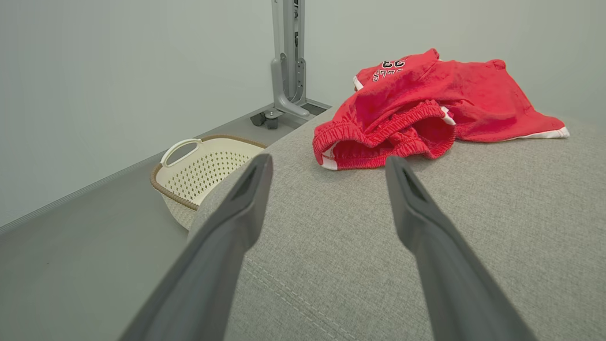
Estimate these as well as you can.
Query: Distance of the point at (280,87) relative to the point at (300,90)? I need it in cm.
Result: 13.0 cm or so.
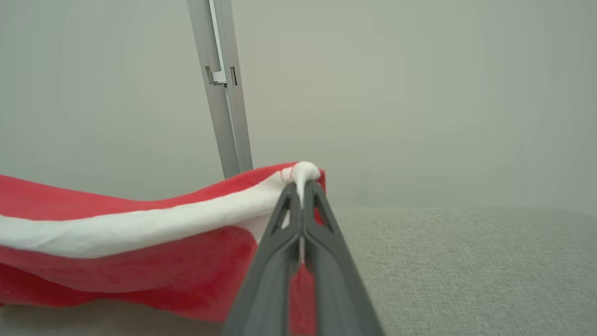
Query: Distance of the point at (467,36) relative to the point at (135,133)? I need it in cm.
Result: 69.5 cm or so.
